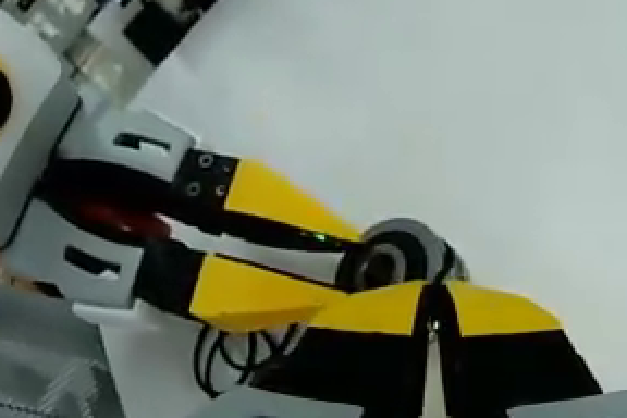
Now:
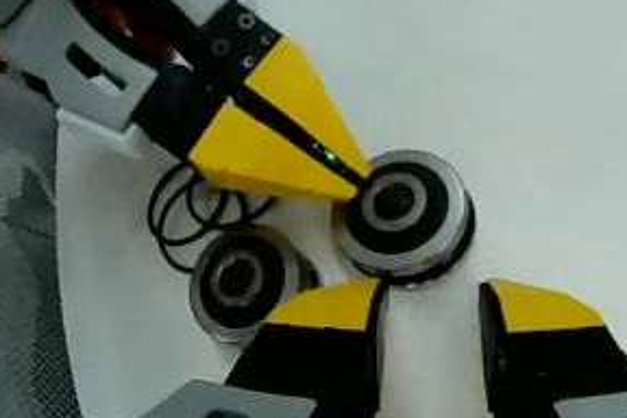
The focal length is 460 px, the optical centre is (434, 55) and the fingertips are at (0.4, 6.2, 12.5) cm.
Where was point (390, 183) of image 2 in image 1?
[374, 256]
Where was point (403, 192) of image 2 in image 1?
[385, 262]
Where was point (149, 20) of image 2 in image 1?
[129, 198]
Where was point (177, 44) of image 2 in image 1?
[158, 206]
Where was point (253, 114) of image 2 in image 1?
[233, 257]
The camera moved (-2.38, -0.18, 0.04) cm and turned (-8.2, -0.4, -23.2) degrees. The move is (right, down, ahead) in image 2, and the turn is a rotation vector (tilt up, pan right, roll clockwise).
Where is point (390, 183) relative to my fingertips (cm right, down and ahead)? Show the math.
Match in image 1: (374, 256)
Lens distortion: too large to triangulate
Estimated depth ≈ 13.7 cm
Right of the camera = (x − centre x) × depth ÷ focal length = (390 − 434) × 13.7 ÷ 460 = -1.3 cm
Down from the camera = (y − centre y) × depth ÷ focal length = (183 − 55) × 13.7 ÷ 460 = 3.8 cm
Offset = (right, down, depth) − fingertips = (-1.3, 3.8, 13.7) − (0.4, 6.2, 12.5) = (-1.7, -2.4, 1.2) cm
Between the fingers? no
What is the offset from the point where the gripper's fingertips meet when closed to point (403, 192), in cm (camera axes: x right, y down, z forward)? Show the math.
Match in image 1: (385, 262)
Lens distortion: too large to triangulate
Estimated depth ≈ 13.5 cm
Right of the camera = (x − centre x) × depth ÷ focal length = (403 − 434) × 13.5 ÷ 460 = -0.9 cm
Down from the camera = (y − centre y) × depth ÷ focal length = (192 − 55) × 13.5 ÷ 460 = 4.0 cm
Offset = (right, down, depth) − fingertips = (-0.9, 4.0, 13.5) − (0.4, 6.2, 12.5) = (-1.3, -2.2, 1.0) cm
Between the fingers? no
